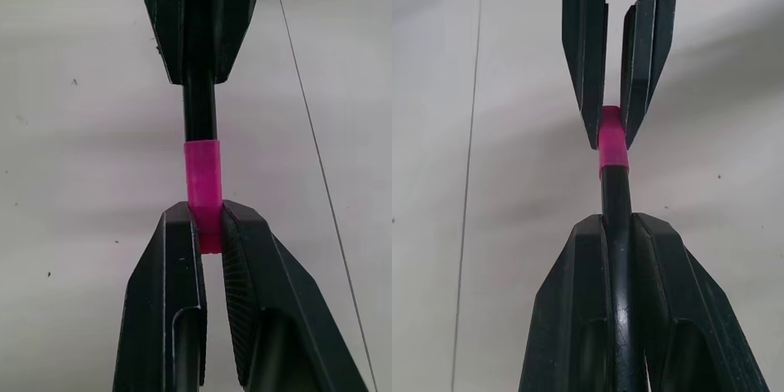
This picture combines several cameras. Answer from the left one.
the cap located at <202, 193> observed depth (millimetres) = 93
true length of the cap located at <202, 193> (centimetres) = 3
